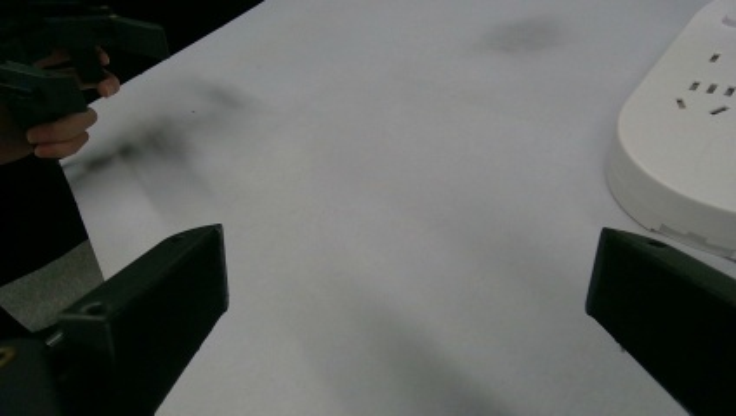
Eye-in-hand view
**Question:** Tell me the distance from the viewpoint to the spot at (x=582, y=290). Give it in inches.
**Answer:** About 6.3 inches.

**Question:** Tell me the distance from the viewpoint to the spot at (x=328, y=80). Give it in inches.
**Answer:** About 13.3 inches.

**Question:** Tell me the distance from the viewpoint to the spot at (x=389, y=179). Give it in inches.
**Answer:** About 9.3 inches.

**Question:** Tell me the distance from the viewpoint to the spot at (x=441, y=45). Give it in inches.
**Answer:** About 12.6 inches.

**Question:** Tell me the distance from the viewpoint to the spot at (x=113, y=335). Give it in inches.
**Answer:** About 2.3 inches.

